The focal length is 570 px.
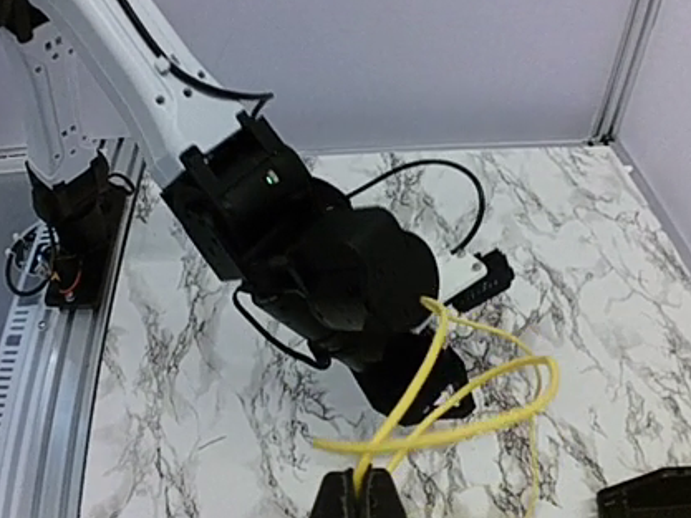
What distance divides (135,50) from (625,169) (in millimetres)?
725

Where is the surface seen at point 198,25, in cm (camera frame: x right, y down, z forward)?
(-19.6, -30.4, 69.2)

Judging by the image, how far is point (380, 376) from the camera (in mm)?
397

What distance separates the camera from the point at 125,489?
18.23 inches

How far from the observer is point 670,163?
2.359ft

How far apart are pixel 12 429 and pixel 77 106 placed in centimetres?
32.4

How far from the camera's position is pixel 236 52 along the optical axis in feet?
2.39

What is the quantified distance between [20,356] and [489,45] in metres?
0.72

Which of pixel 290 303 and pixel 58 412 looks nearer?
pixel 290 303

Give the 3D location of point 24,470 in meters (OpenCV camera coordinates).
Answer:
(-0.304, 0.208, 0.463)

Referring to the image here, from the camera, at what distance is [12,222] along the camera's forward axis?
2.237 ft

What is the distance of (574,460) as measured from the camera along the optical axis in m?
0.49

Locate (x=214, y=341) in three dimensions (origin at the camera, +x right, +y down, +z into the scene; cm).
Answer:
(-13.4, 8.6, 57.6)

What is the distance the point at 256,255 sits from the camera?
0.34 m

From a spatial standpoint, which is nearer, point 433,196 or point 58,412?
point 58,412

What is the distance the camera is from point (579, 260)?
0.66 m

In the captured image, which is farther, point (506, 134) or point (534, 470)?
point (506, 134)

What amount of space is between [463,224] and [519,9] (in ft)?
1.04

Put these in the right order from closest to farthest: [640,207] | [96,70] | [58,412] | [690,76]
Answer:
[96,70] → [58,412] → [690,76] → [640,207]

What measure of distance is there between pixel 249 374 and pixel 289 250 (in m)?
0.25

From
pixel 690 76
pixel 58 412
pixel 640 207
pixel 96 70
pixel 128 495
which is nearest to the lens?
pixel 96 70

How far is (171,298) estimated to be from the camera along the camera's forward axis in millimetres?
611

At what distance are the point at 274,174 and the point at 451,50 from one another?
508mm
